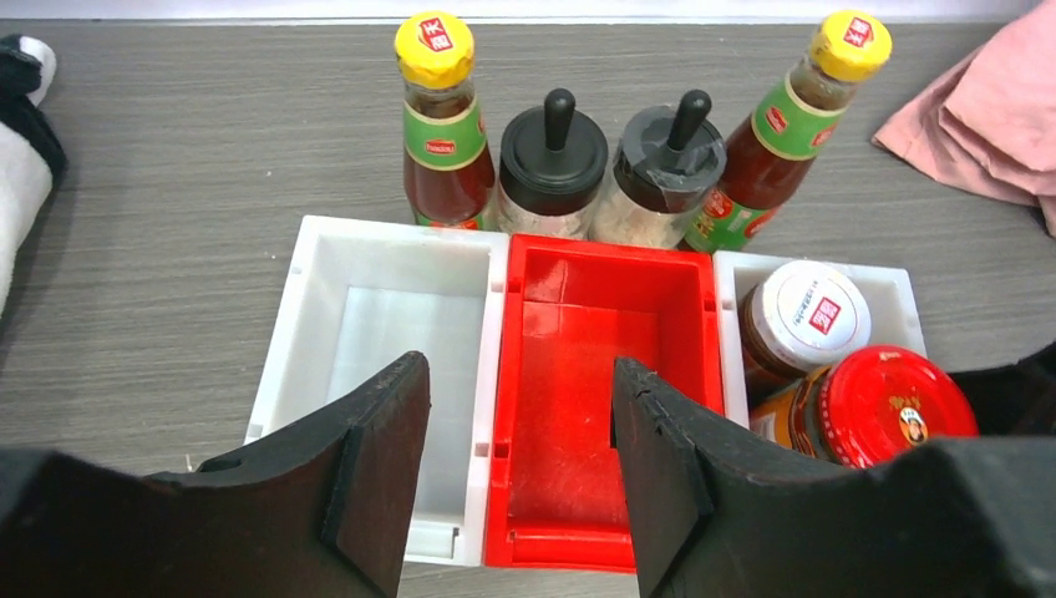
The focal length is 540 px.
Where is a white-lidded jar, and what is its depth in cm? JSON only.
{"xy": [805, 310], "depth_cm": 28.5}
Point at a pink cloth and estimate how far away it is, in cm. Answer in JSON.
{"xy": [973, 133], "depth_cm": 42.7}
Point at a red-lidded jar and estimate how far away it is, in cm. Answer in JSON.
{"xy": [874, 404], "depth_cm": 22.5}
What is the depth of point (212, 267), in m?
0.377
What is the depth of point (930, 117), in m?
0.444
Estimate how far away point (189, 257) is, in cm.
37.9
